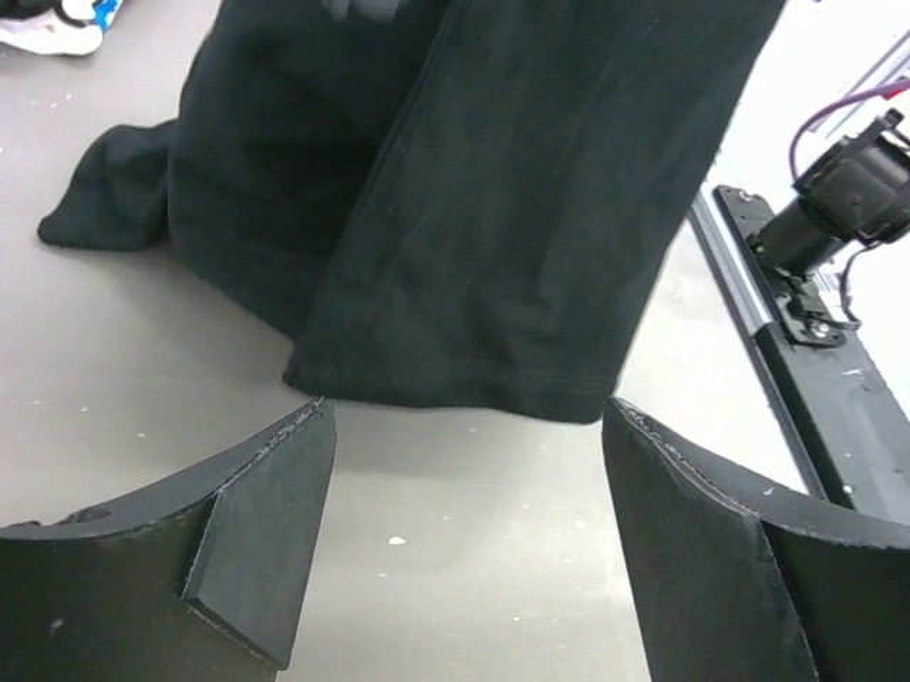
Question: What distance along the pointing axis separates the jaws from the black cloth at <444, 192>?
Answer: Estimated 5.7 cm.

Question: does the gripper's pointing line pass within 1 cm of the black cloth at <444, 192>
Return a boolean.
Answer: False

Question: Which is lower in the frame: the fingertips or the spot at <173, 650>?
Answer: In the frame, the spot at <173, 650> appears lower than the fingertips.

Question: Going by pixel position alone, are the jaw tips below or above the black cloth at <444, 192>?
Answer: In the 2D image, the jaw tips are below the black cloth at <444, 192>.

